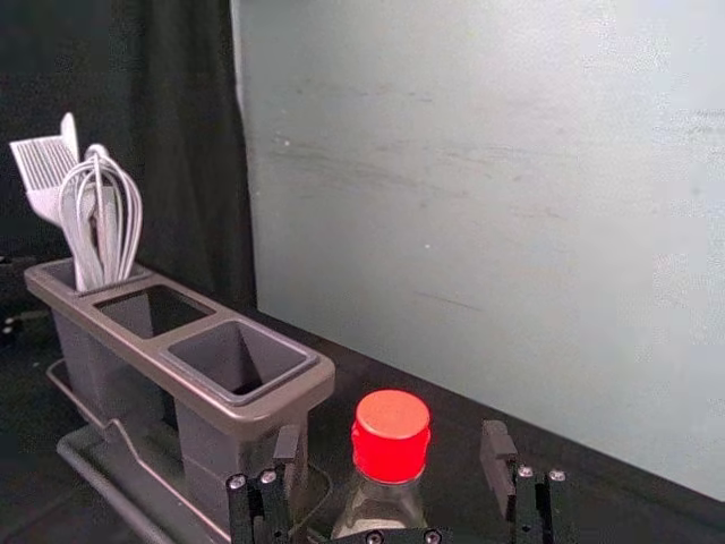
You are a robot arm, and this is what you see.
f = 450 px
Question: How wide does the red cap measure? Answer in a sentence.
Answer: It's about 1.2 inches across.

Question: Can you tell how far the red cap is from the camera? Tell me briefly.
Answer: 6.7 inches.

